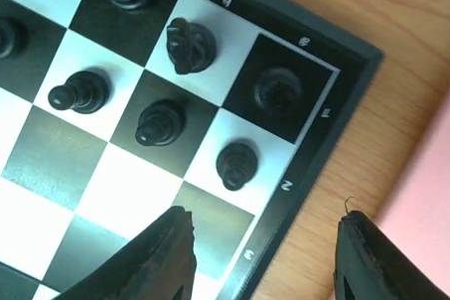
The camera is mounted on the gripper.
the black pawn at (83, 93) left/right from fingers: Left 6 centimetres
sideways move to the board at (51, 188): Left 8 centimetres
remaining gripper advance to the board: 4 centimetres
